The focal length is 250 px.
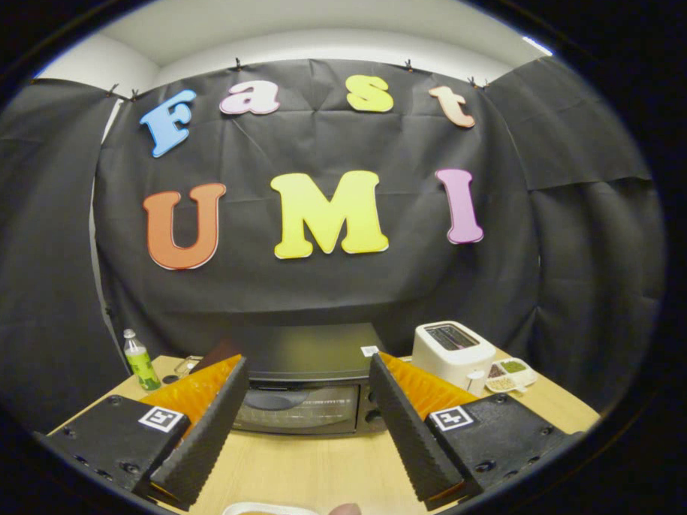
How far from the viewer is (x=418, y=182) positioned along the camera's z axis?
0.774 m

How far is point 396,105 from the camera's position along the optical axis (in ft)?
2.628

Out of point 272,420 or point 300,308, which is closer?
point 272,420

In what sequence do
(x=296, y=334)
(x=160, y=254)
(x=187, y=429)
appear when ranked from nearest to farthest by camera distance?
1. (x=187, y=429)
2. (x=296, y=334)
3. (x=160, y=254)

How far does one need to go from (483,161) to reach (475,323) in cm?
70.7

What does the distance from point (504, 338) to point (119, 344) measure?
5.042ft

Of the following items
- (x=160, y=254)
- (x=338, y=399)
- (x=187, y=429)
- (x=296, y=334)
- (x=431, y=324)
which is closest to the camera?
(x=187, y=429)

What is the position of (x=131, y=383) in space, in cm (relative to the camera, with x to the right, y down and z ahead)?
(-57.5, 40.1, 39.2)

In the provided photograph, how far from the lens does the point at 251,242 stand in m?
0.687

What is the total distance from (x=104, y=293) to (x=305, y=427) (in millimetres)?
888

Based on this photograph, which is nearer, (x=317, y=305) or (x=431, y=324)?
(x=431, y=324)

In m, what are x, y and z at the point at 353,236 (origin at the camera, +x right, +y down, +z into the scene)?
(0.030, -0.073, 0.728)

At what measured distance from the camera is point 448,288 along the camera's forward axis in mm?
757

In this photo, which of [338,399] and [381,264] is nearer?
[338,399]

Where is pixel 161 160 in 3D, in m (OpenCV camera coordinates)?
(-0.656, -0.436, 0.658)

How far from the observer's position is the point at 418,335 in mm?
505

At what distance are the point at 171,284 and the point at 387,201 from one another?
2.469ft

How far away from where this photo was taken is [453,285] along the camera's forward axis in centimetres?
76.1

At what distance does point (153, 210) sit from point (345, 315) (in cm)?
75.4

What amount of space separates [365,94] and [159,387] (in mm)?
1329

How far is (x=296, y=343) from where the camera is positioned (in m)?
0.415

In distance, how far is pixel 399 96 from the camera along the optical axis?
31.69 inches

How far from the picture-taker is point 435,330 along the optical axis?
504mm
